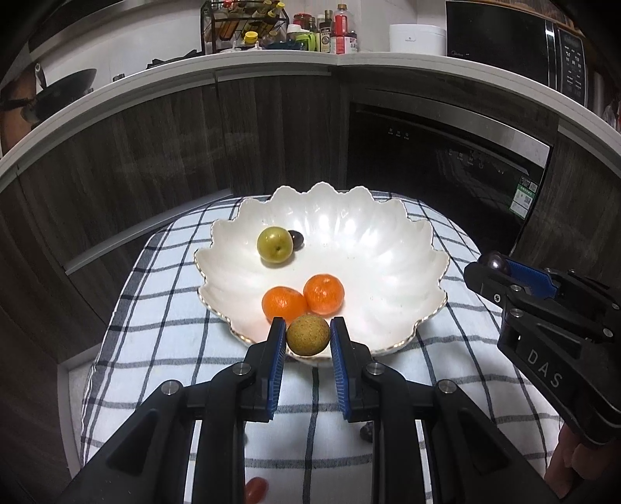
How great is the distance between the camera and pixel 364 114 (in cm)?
60.5

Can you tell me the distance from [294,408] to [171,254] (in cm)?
30.4

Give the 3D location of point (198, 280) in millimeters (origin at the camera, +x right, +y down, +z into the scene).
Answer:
(-152, 23, 307)

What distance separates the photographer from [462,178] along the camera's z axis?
453 millimetres

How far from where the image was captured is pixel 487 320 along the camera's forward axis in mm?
235

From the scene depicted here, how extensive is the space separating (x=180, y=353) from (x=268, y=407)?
21.7cm

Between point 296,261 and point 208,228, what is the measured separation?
7.44 inches

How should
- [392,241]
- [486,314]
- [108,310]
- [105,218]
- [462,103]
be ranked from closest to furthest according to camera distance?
[486,314] → [392,241] → [462,103] → [105,218] → [108,310]

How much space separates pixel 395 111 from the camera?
515 mm

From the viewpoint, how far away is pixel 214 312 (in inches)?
7.80

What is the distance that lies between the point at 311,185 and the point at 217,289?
64.9cm

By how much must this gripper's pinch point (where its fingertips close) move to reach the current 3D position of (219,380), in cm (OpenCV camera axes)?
(-2.8, 0.3, -6.5)

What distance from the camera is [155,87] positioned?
1.149ft

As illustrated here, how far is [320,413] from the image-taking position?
0.185 metres

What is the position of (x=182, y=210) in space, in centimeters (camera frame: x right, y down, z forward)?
(-34.8, -14.8, 58.6)

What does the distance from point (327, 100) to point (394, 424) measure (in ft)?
2.647

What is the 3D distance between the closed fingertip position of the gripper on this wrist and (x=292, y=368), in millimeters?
115

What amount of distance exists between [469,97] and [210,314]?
63.0 cm

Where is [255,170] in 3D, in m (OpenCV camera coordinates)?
(-0.154, -0.274, 0.655)

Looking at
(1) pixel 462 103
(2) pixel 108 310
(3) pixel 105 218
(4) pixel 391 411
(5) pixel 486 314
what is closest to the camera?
(4) pixel 391 411

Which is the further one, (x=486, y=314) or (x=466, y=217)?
(x=466, y=217)

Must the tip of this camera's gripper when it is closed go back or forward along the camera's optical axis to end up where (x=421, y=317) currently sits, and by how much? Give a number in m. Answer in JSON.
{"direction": "forward", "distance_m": 0.070}

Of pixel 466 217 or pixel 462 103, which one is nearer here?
pixel 462 103

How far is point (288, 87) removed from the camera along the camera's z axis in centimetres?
53.9

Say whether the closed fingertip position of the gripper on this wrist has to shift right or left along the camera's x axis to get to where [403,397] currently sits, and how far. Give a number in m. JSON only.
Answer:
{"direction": "right", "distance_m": 0.029}

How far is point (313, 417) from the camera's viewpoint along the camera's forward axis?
182mm

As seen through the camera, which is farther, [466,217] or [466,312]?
[466,217]
